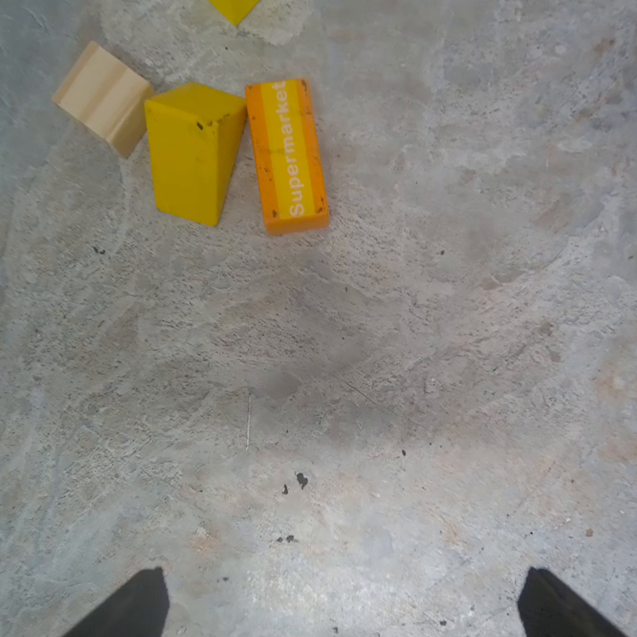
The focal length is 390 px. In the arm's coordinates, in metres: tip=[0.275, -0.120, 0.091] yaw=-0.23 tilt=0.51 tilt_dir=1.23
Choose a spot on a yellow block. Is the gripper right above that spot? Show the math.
Yellow block: at (192, 118)
Going straight down, the gripper lands at: (329, 491)
Gap right in the image ≈ -0.055 m
Gap up in the image ≈ 0.144 m
Image right, in the arm's axes = (cos(yaw), sin(yaw)) = (cos(-0.23), sin(-0.23)) = (0.974, -0.228)
Image up, in the arm's axes = (-sin(yaw), cos(yaw)) = (0.228, 0.974)
Move = gap right * image right + gap up * image up = -0.055 * (0.974, -0.228) + 0.144 * (0.228, 0.974) = (-0.021, 0.153) m
Target = tip + move = (0.275, -0.120) + (-0.021, 0.153) = (0.254, 0.033) m
Length of the move = sqrt((-0.021)^2 + 0.153^2) = 0.154 m
Lined up (within 0.02 m)? 0.154 >= 0.02, so no
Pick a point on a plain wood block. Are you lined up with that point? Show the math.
Plain wood block: at (104, 92)
Going straight down, the gripper lands at: (329, 491)
Gap right in the image ≈ -0.096 m
Gap up in the image ≈ 0.163 m
Image right, in the arm's axes = (cos(yaw), sin(yaw)) = (cos(-0.23), sin(-0.23)) = (0.974, -0.228)
Image up, in the arm's axes = (-sin(yaw), cos(yaw)) = (0.228, 0.974)
Move = gap right * image right + gap up * image up = -0.096 * (0.974, -0.228) + 0.163 * (0.228, 0.974) = (-0.056, 0.181) m
Target = tip + move = (0.275, -0.120) + (-0.056, 0.181) = (0.219, 0.061) m
Length of the move = sqrt((-0.056)^2 + 0.181^2) = 0.189 m
Lined up (within 0.02 m)? 0.189 >= 0.02, so no
